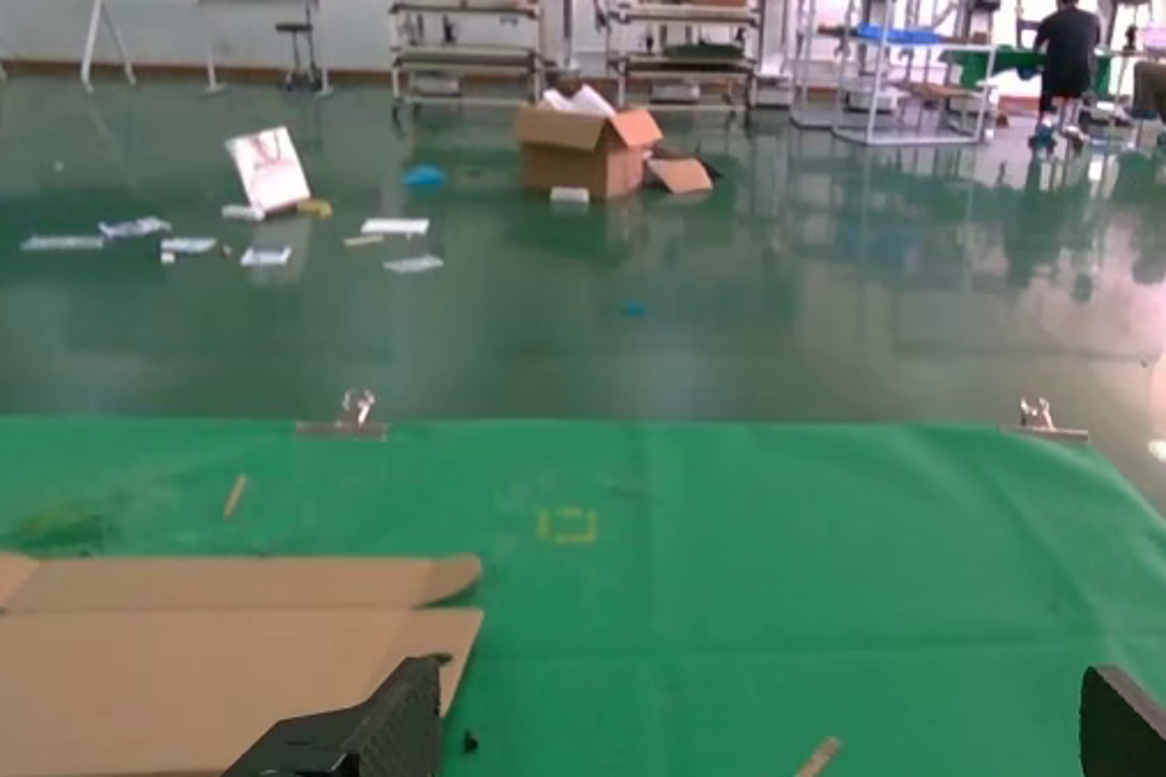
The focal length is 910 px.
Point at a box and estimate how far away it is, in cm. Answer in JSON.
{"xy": [571, 150], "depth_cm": 434.2}
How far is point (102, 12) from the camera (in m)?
6.283
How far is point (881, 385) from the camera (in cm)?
287.0
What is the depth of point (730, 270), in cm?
386.0
